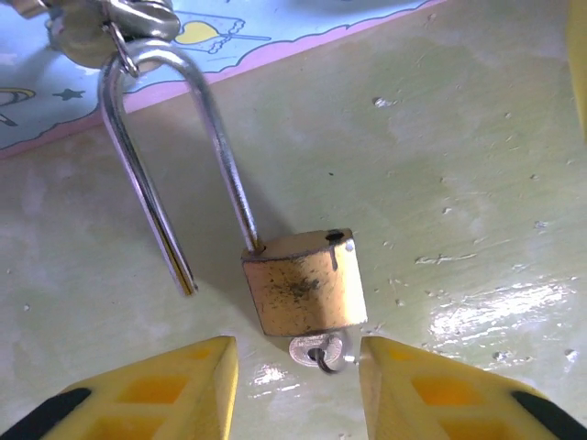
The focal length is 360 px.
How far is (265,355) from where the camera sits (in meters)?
0.11

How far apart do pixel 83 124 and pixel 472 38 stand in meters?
0.12

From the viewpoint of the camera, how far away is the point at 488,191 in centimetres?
10.1

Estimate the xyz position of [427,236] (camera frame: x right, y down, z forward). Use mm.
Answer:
(39, 5, 104)

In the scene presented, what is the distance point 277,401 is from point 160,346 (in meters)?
0.04

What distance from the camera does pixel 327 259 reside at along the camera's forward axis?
91mm

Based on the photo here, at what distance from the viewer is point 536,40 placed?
0.316 ft

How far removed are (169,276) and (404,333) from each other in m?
0.07

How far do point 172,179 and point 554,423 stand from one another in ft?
0.35

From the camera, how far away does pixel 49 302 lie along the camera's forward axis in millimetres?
123

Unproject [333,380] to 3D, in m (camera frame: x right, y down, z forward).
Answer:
(0.012, 0.050, 0.111)

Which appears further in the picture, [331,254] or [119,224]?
[119,224]

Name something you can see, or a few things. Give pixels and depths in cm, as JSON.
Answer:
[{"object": "padlock", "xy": [304, 291], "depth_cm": 9.3}, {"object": "key", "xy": [318, 349], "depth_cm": 11.0}]

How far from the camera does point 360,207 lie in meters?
0.11

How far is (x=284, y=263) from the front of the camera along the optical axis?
9.2cm

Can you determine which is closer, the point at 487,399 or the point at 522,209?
the point at 487,399

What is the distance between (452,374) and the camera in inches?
2.77
